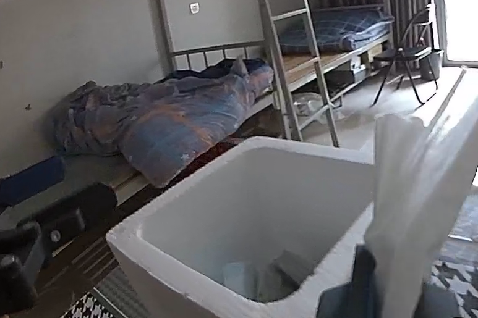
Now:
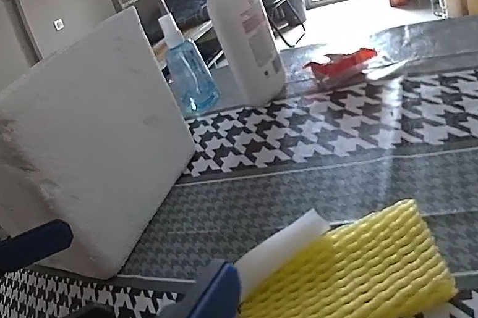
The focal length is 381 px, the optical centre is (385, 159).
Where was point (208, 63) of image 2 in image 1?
[334, 93]
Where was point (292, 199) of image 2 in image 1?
out of view
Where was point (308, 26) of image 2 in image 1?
[441, 85]
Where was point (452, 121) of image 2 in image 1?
out of view
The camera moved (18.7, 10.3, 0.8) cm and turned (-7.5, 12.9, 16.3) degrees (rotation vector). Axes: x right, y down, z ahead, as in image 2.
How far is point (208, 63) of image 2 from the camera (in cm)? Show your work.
Same point in image 1: (334, 93)
Lens distortion: too large to triangulate
Depth ~ 280.7 cm
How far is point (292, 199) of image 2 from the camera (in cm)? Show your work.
Same point in image 1: out of view, so can't triangulate
Depth ~ 26.4 cm
